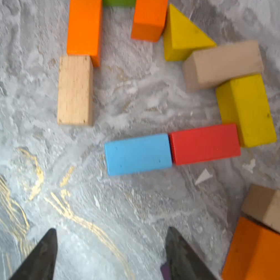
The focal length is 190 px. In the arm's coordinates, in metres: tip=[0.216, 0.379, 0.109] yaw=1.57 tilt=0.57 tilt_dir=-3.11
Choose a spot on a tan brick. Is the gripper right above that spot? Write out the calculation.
Tan brick: at (74, 90)
Where the gripper would land: (116, 196)
Offset right in the picture ≈ -0.038 m
Offset up in the picture ≈ 0.094 m
Picture right, in the arm's axes = (cos(yaw), sin(yaw)) = (cos(1.57), sin(1.57)) = (0.001, 1.000)
Picture up, in the arm's axes = (-sin(yaw), cos(yaw)) = (-1.000, 0.001)
Move = offset right × picture right + offset up × picture up = -0.038 × (0.001, 1.000) + 0.094 × (-1.000, 0.001) = (-0.094, -0.038) m
New position = tip + move = (0.216, 0.379) + (-0.094, -0.038) = (0.122, 0.341) m
Distance to move = √((-0.094)² + (-0.038)²) = 0.101 m
Lined up (within 0.02 m)? 0.101 ≥ 0.02, so no
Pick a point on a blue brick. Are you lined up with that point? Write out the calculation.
Blue brick: at (138, 154)
Where the gripper would land: (116, 196)
Offset right in the picture ≈ 0.019 m
Offset up in the picture ≈ 0.040 m
Picture right, in the arm's axes = (cos(yaw), sin(yaw)) = (cos(1.57), sin(1.57)) = (0.001, 1.000)
Picture up, in the arm's axes = (-sin(yaw), cos(yaw)) = (-1.000, 0.001)
Move = offset right × picture right + offset up × picture up = 0.019 × (0.001, 1.000) + 0.040 × (-1.000, 0.001) = (-0.040, 0.019) m
New position = tip + move = (0.216, 0.379) + (-0.040, 0.019) = (0.176, 0.398) m
Distance to move = √((-0.040)² + 0.019²) = 0.044 m
Lined up (within 0.02 m)? 0.044 ≥ 0.02, so no
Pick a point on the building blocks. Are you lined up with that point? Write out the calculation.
Building blocks: at (205, 144)
Where the gripper would land: (116, 196)
Offset right in the picture ≈ 0.079 m
Offset up in the picture ≈ 0.049 m
Picture right, in the arm's axes = (cos(yaw), sin(yaw)) = (cos(1.57), sin(1.57)) = (0.001, 1.000)
Picture up, in the arm's axes = (-sin(yaw), cos(yaw)) = (-1.000, 0.001)
Move = offset right × picture right + offset up × picture up = 0.079 × (0.001, 1.000) + 0.049 × (-1.000, 0.001) = (-0.049, 0.079) m
New position = tip + move = (0.216, 0.379) + (-0.049, 0.079) = (0.167, 0.458) m
Distance to move = √((-0.049)² + 0.079²) = 0.093 m
Lined up (within 0.02 m)? 0.093 ≥ 0.02, so no
